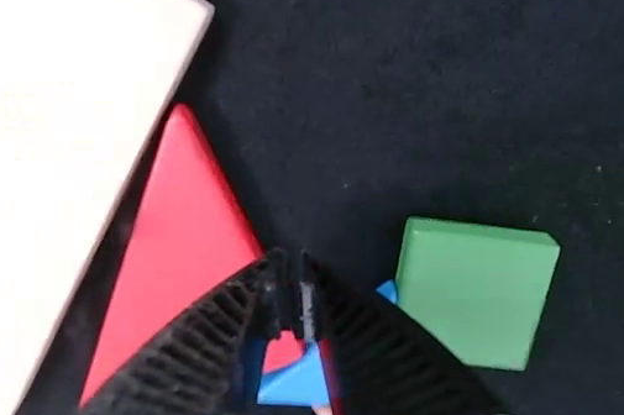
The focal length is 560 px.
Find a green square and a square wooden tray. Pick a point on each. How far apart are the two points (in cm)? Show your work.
Green square: at (478, 290), depth ≈ 13.9 cm
Square wooden tray: at (48, 103), depth ≈ 12.7 cm
Offset across the image ≈ 11.0 cm
Depth offset = 13.9 − 12.7 = 1.2 cm
Total distance = √(offset across the image² + depth offset²) = √(11.0² + 1.2²) = 11.1 cm
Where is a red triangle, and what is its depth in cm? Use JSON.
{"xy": [172, 262], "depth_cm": 14.3}
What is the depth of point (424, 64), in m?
0.128
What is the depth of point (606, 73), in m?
0.130
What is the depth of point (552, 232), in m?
0.144
